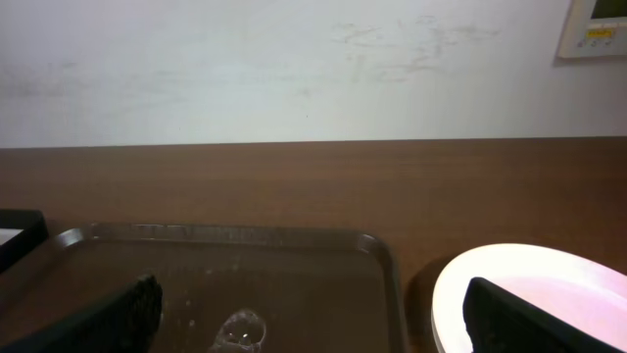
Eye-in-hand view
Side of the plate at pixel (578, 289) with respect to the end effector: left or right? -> Right
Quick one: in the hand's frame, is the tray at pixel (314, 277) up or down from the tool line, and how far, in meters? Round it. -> 0.16m down
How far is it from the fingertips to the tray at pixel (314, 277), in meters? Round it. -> Approx. 0.24m
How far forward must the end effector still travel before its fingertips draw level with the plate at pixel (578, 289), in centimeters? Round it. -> Approx. 14cm
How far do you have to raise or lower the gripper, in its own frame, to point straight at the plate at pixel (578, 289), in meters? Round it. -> 0.14m down
